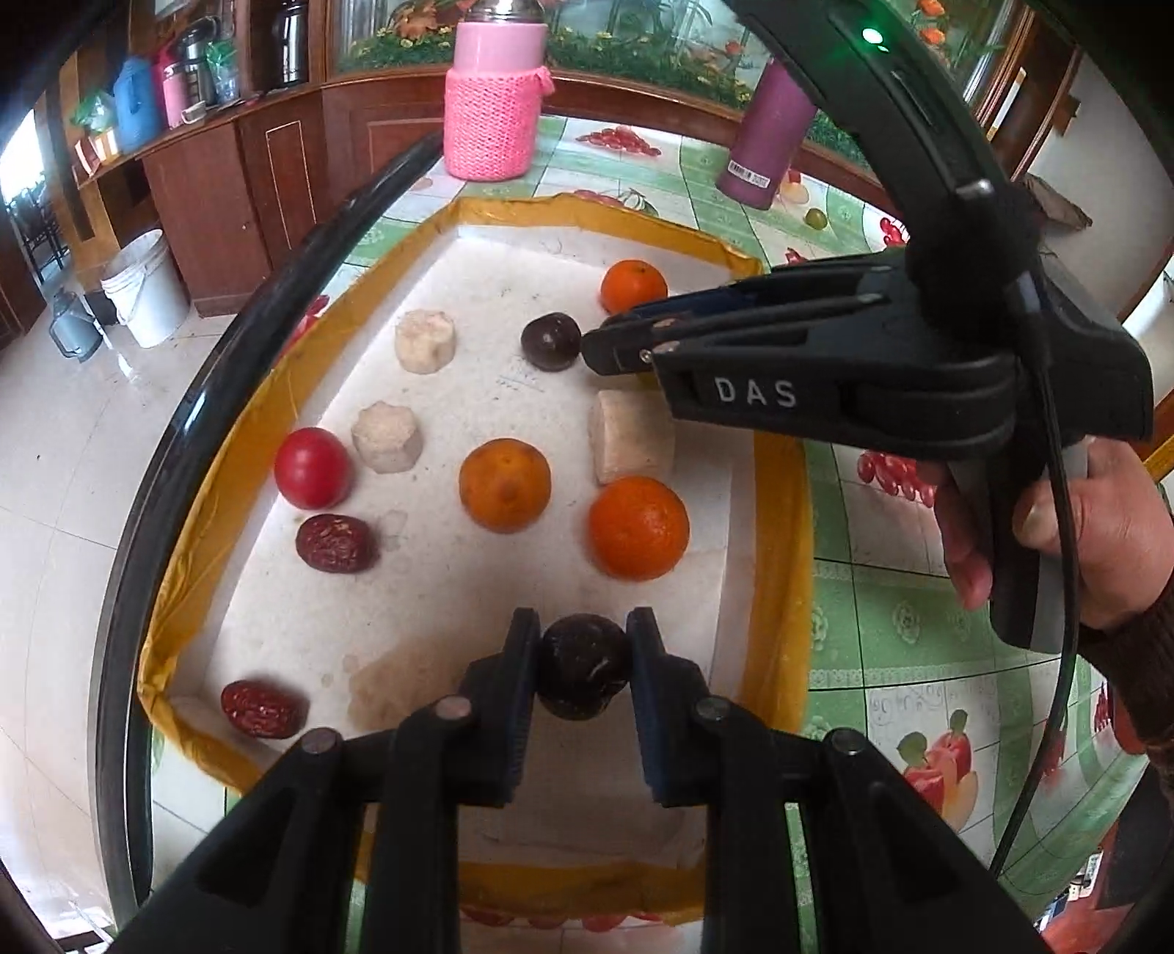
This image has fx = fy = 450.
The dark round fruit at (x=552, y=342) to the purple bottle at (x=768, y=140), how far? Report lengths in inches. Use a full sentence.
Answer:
The dark round fruit at (x=552, y=342) and the purple bottle at (x=768, y=140) sit about 13.8 inches from each other.
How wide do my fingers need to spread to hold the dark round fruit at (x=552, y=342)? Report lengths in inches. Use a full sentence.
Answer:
A gripper closing on the dark round fruit at (x=552, y=342) needs an opening of about 1.1 inches.
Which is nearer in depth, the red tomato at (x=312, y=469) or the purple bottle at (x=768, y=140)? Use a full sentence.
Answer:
Between the red tomato at (x=312, y=469) and the purple bottle at (x=768, y=140), the lens is nearest to the red tomato.
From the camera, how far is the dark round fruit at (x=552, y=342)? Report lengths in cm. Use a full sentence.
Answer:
The estimated depth of the dark round fruit at (x=552, y=342) from the camera is 18.5 centimetres.
